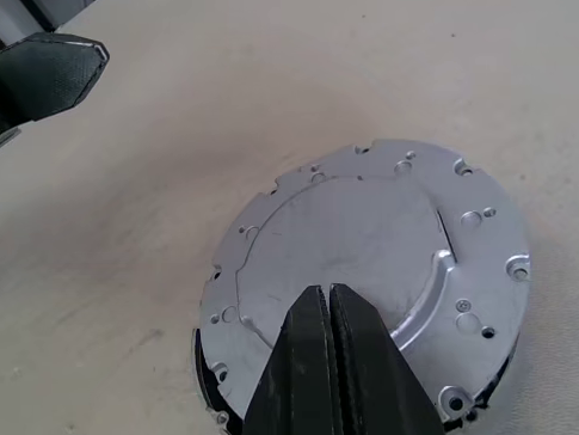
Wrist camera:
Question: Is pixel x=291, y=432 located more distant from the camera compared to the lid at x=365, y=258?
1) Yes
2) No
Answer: 2

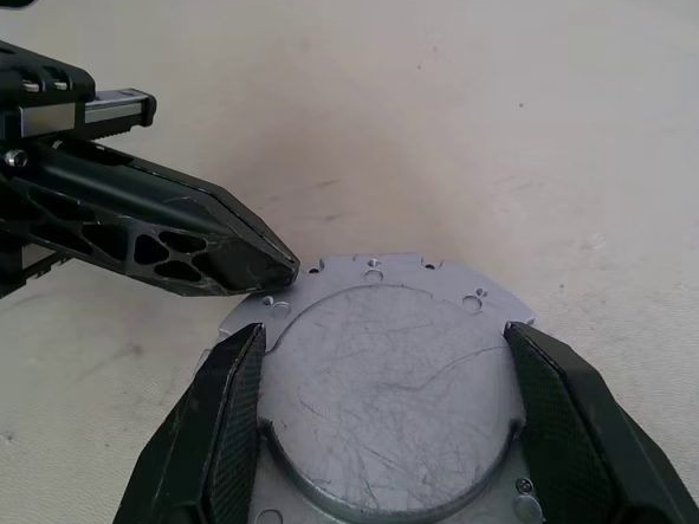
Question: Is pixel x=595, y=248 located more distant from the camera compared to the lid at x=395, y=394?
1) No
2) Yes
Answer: 2

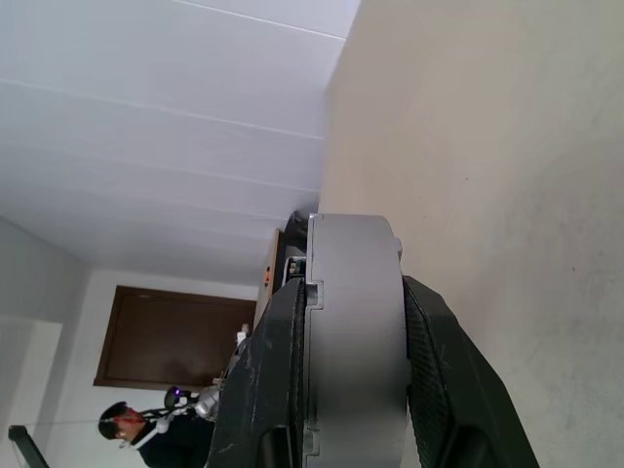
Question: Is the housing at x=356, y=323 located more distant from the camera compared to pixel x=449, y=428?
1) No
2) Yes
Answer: 2

